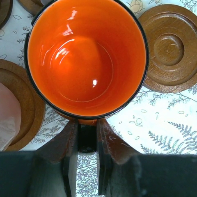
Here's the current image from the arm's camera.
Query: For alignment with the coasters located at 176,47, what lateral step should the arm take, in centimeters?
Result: Maybe 10.9 centimeters to the right.
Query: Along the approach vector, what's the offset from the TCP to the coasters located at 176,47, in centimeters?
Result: Estimated 11.4 centimeters.
